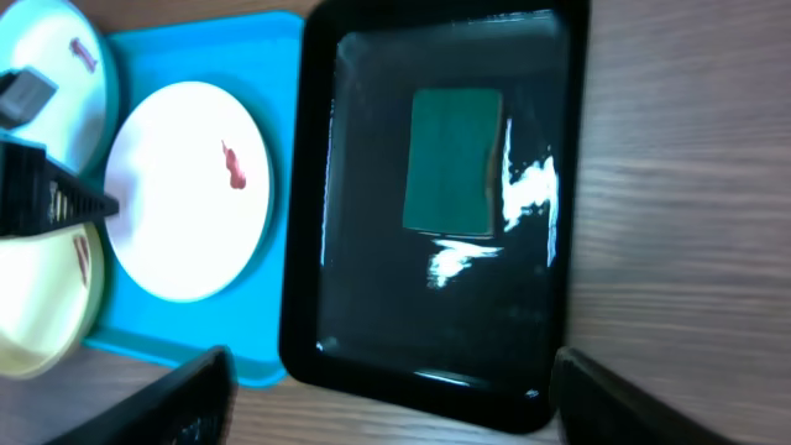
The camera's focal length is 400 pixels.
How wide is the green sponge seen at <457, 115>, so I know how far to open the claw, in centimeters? 5.6
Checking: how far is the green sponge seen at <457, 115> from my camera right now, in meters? 0.258
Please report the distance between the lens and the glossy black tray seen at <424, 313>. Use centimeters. 29.2
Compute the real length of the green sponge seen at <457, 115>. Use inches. 3.7
